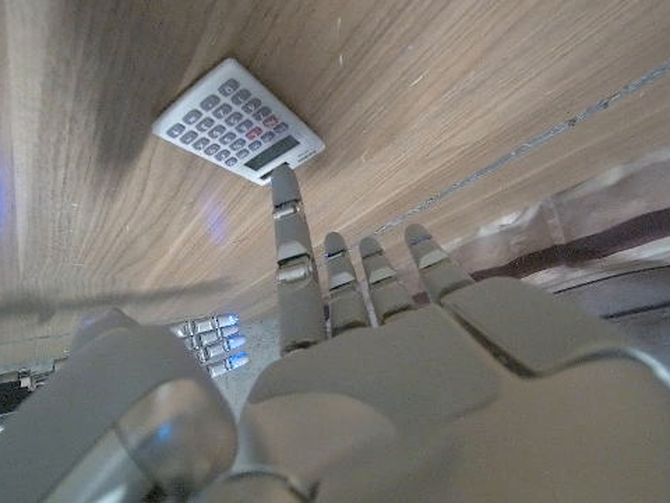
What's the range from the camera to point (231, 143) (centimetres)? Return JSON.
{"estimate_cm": 17.3}

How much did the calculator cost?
I can't tell its price from the photo.

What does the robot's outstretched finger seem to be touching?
The edge of a calculator

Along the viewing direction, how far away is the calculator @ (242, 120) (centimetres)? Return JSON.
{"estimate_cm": 16.0}

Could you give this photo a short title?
Robot hand reaching for a calculator

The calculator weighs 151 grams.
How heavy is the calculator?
The calculator weighs 151 grams.

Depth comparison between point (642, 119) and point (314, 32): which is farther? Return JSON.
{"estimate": "point (642, 119)"}

